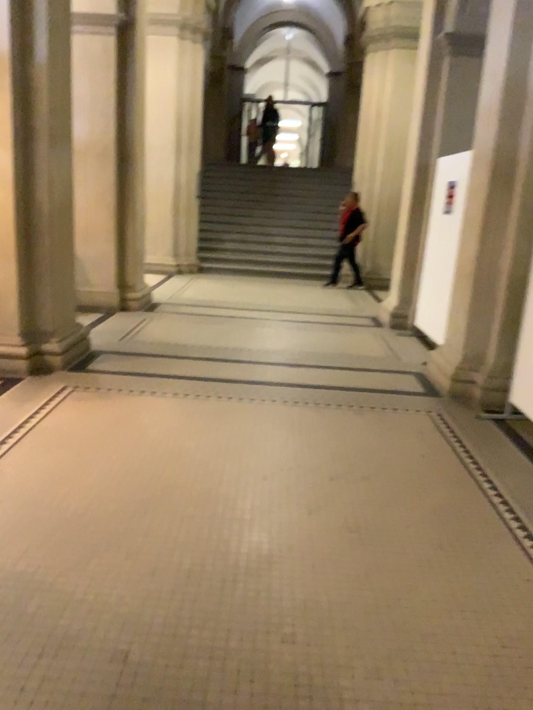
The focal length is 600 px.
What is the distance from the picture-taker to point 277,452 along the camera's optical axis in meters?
3.48

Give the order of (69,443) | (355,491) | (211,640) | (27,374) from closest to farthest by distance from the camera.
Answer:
(211,640)
(355,491)
(69,443)
(27,374)

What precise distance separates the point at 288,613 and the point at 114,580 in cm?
67

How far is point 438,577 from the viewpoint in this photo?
2383mm

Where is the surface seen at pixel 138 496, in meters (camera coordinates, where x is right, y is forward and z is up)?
(-0.60, 2.85, -0.71)

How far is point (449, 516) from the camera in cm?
286

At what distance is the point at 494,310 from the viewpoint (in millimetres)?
4555

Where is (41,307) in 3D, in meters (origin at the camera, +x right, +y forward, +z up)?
(-1.73, 4.61, 0.30)

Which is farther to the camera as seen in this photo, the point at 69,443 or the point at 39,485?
the point at 69,443

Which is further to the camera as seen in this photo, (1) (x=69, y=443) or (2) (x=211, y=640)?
(1) (x=69, y=443)

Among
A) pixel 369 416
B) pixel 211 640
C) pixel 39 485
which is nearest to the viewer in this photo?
pixel 211 640

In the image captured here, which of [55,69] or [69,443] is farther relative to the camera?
[55,69]

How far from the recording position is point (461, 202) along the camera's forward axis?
14.8 ft

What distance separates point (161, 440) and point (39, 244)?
1.98 meters

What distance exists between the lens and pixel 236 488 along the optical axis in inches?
118

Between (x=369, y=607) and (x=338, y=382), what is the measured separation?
2.75m

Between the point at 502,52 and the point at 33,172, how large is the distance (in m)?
3.48

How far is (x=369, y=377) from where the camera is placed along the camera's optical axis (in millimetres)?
4996

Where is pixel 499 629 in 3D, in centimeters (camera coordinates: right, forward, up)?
(82, 209, -99)

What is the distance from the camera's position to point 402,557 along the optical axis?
2.51 m

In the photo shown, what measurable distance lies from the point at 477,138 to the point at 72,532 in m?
3.75

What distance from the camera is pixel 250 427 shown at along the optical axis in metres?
3.85

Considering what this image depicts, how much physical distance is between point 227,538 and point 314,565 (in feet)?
1.29
